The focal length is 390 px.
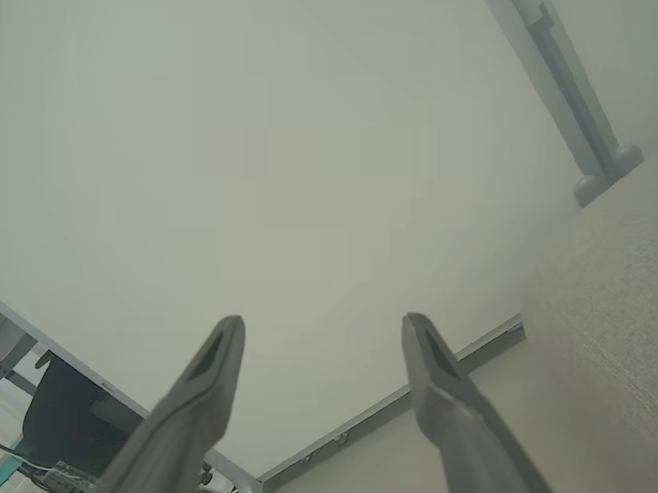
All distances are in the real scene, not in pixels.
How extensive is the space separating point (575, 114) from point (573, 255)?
1.238ft

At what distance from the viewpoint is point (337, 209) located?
68.9 cm

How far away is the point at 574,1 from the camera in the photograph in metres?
0.600

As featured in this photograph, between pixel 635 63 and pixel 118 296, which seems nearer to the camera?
pixel 635 63

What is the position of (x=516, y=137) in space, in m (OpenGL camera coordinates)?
(0.304, 0.175, -0.660)

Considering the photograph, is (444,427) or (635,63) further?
(635,63)

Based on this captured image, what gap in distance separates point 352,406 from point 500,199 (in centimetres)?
52.1

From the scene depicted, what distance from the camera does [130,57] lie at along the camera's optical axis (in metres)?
0.598

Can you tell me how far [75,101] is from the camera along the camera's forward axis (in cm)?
61.4

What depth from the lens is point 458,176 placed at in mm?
677

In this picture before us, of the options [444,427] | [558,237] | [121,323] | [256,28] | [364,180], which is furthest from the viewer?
[121,323]

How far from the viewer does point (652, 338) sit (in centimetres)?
26.5

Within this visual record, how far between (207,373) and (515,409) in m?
0.768

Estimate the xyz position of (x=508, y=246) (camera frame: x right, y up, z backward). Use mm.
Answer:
(327, -1, -720)

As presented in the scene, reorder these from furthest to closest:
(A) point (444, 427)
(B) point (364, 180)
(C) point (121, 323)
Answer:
(C) point (121, 323) → (B) point (364, 180) → (A) point (444, 427)

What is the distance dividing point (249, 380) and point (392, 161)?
52.2 centimetres

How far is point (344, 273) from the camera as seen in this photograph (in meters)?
0.728

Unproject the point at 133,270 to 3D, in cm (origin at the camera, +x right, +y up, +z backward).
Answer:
(-36.2, -4.5, -71.1)

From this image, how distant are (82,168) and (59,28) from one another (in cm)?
19.9

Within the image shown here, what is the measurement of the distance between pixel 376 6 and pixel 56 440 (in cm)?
148.5

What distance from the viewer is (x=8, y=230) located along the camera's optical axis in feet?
2.224

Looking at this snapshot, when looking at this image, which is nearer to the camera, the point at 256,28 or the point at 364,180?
the point at 256,28

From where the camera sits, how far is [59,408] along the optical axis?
4.065ft
